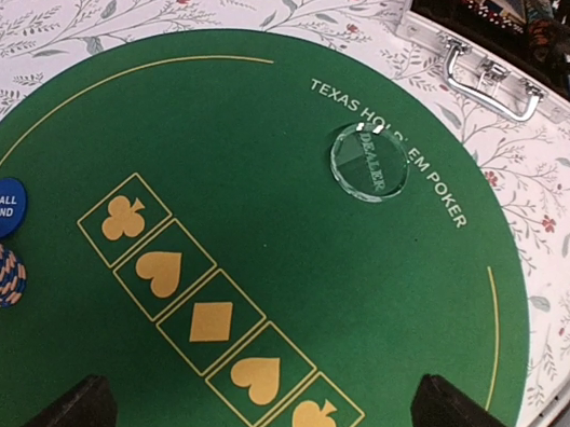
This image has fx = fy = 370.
(1) Moving the blue small-blind disc which way, left or right, would make it less off-centre in the picture?
Solution: Right
(2) If this image were displayed mirrored, would the case handle show up on the left or right half?
Solution: Left
(3) Which one, the blue small-blind disc or the case handle, is not the leftmost of the two?
Solution: The case handle
(4) Would a line sliding down from the top of the photo reach the blue small-blind disc before the case handle?
Solution: No
